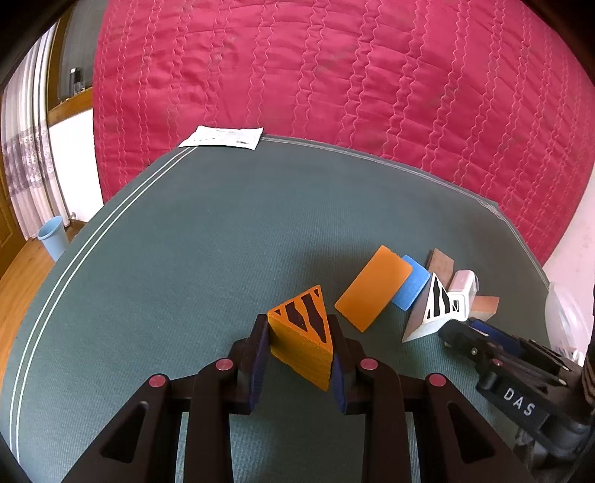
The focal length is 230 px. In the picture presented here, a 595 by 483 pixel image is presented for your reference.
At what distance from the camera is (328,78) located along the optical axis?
0.345m

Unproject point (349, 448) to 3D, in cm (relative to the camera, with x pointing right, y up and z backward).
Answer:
(2.9, -10.6, -9.6)

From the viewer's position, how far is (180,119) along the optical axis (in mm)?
405

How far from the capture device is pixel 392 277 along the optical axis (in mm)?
151

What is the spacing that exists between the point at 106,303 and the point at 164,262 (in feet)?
0.205

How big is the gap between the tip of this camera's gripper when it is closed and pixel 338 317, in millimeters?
41

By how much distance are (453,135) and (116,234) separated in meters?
0.624

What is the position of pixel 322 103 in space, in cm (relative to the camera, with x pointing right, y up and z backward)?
(4.7, 31.7, -38.2)

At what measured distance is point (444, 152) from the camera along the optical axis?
0.406 m

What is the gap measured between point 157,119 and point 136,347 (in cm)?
55.0

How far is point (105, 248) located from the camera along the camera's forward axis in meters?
0.163

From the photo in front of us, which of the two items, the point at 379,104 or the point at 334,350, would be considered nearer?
the point at 334,350

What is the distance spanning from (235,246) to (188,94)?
446 millimetres

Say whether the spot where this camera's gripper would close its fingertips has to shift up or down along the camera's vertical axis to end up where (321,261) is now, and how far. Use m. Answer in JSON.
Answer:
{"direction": "up", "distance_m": 0.035}

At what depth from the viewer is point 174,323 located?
0.134 m

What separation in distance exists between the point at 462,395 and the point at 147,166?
69.5 centimetres

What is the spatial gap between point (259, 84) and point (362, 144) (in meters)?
0.253

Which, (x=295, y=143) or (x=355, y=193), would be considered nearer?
(x=355, y=193)

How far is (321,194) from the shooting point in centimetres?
27.7

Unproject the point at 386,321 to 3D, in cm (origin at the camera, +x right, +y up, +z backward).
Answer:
(6.6, -4.6, -16.2)

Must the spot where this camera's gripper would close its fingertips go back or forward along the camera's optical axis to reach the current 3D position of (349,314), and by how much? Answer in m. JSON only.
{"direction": "forward", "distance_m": 0.028}

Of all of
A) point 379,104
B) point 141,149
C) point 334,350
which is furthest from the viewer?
point 141,149

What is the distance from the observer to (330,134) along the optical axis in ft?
1.394

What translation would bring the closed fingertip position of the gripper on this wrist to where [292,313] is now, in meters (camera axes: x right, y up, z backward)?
(-0.003, 0.009, 0.017)

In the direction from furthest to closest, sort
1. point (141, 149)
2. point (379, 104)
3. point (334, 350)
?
point (141, 149)
point (379, 104)
point (334, 350)

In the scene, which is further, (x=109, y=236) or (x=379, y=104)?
(x=379, y=104)

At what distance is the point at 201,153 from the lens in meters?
0.325
